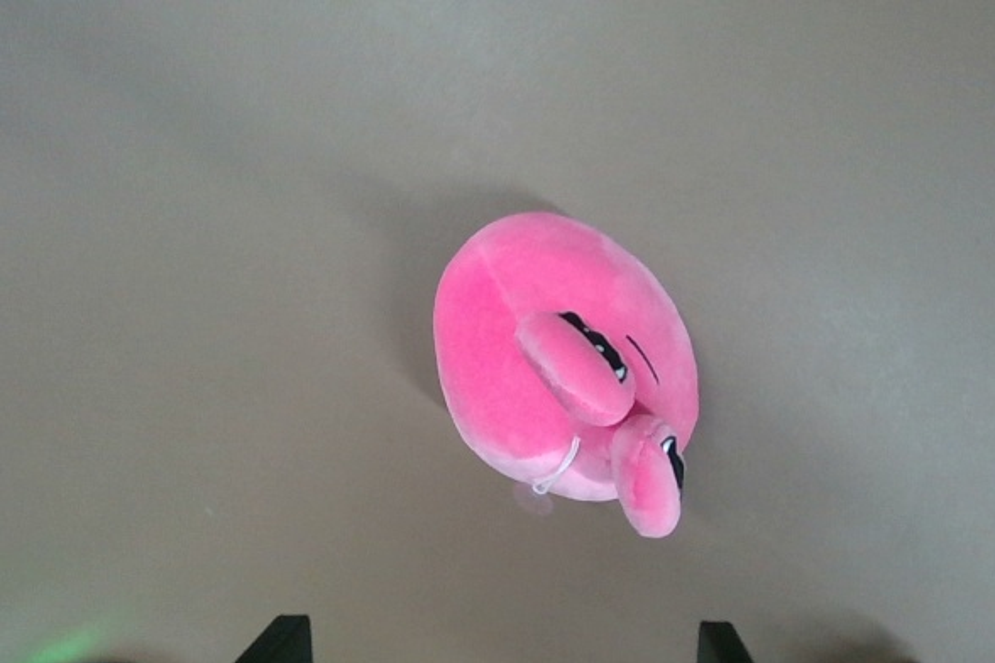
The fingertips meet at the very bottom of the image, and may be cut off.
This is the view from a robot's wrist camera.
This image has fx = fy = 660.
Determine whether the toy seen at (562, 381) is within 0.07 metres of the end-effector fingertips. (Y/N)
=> N
